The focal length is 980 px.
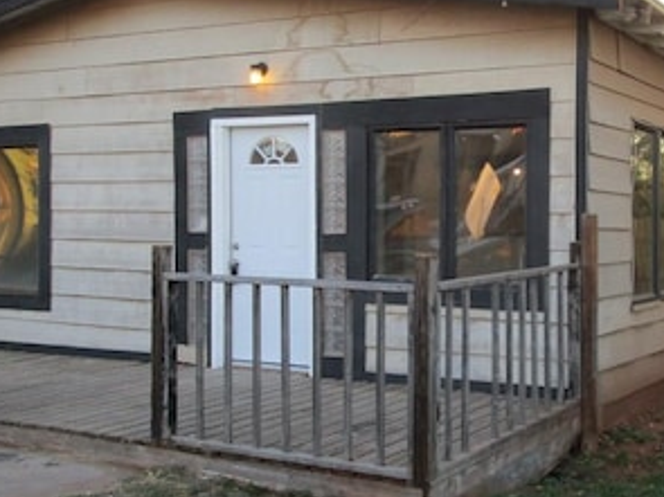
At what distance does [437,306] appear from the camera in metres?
4.38

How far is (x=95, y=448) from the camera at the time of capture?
5.52 metres

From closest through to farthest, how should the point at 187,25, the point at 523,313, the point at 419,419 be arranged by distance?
the point at 419,419
the point at 523,313
the point at 187,25

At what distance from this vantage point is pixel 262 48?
285 inches

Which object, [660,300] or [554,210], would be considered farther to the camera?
[660,300]

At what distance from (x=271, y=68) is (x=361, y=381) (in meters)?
2.33

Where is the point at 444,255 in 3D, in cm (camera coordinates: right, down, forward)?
(74, 4, 640)

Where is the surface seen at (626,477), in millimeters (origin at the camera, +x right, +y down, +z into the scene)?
(1659, 1295, 5375)

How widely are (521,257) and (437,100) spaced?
1171 millimetres

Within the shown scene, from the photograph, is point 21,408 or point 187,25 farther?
point 187,25

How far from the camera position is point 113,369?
777 centimetres

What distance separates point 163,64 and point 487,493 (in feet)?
14.7

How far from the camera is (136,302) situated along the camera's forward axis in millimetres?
8005

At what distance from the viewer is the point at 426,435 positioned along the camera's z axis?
428 cm

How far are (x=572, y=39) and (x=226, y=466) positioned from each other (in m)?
3.20

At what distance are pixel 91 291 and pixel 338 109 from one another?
2.76 m

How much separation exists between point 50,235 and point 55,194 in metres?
0.34

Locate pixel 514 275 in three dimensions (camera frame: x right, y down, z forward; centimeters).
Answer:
(94, 14, 501)

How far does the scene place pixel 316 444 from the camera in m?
4.60

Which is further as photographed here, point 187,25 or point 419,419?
point 187,25

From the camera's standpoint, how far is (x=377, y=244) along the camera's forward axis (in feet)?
22.0

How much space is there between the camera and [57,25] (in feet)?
27.6

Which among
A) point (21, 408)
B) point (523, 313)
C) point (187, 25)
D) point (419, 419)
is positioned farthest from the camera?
point (187, 25)
